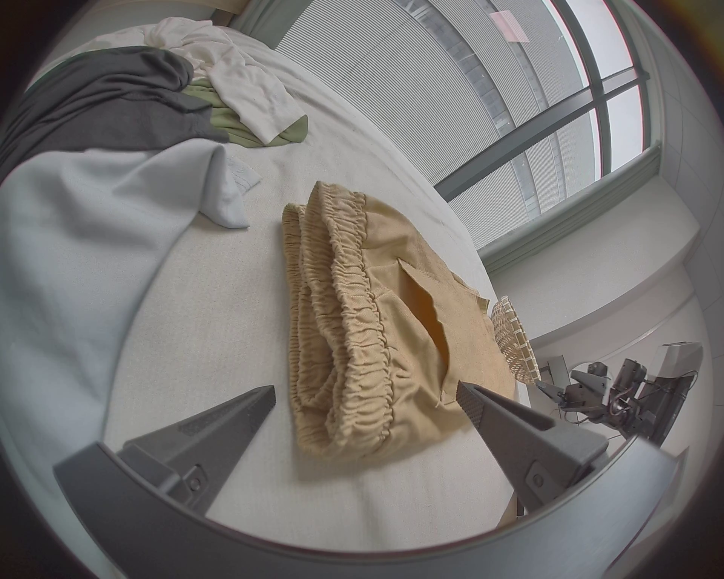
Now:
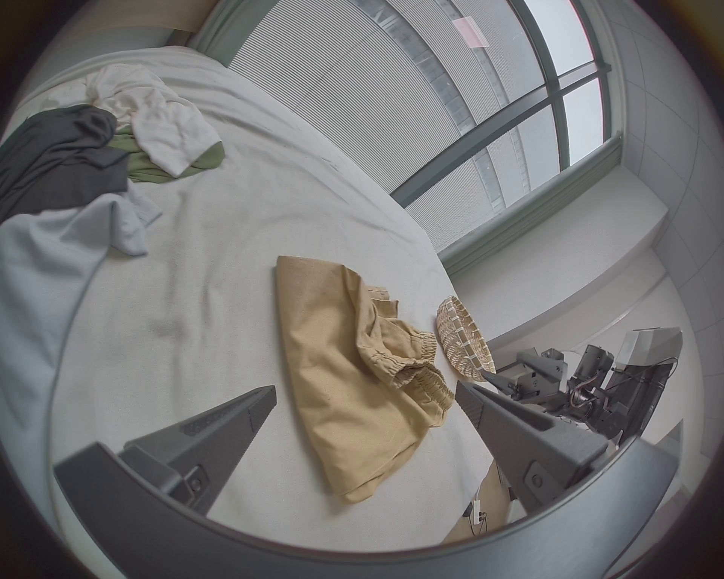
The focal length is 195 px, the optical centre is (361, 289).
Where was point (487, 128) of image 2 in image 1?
[528, 130]
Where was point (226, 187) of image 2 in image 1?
[319, 163]
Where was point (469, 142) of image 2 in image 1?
[509, 143]
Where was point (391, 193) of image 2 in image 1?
[435, 188]
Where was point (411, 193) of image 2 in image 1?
[451, 190]
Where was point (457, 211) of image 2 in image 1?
[497, 210]
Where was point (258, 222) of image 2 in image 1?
hidden
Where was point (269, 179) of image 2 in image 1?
[352, 162]
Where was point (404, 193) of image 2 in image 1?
[444, 190]
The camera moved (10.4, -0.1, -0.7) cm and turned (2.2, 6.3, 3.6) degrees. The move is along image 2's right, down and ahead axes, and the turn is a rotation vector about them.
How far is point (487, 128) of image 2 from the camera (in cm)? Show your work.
Same point in image 1: (528, 130)
Lens distortion: too large to triangulate
Depth ≈ 93.0 cm
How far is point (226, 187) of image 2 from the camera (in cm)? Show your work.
Same point in image 1: (319, 163)
Lens distortion: too large to triangulate
Depth ≈ 22.1 cm
